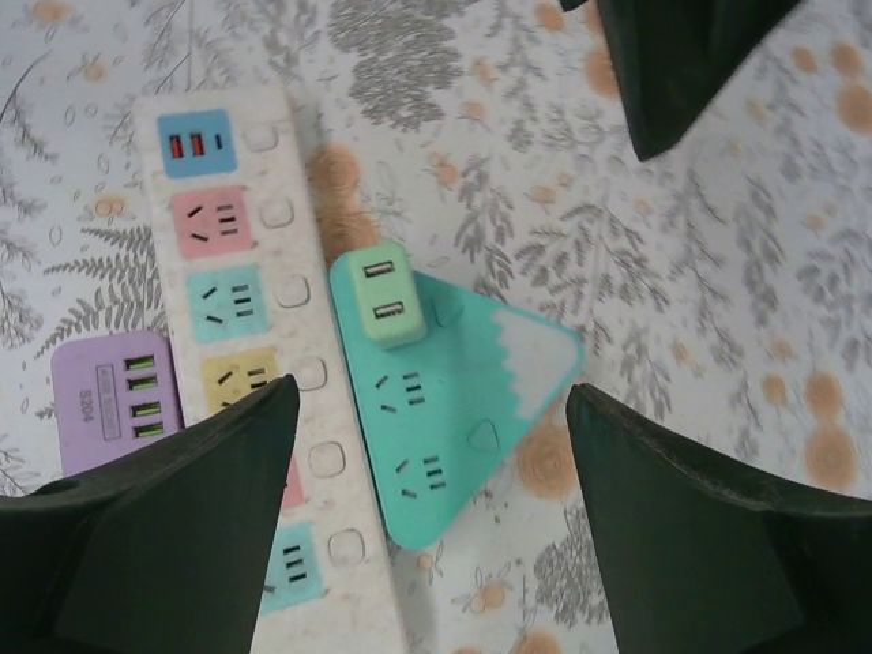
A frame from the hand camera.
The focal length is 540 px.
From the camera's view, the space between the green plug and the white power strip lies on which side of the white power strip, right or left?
Right.
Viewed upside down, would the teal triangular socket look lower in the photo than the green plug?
No.
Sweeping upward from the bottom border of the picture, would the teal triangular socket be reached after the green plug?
No.
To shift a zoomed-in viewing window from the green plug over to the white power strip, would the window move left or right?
Left.
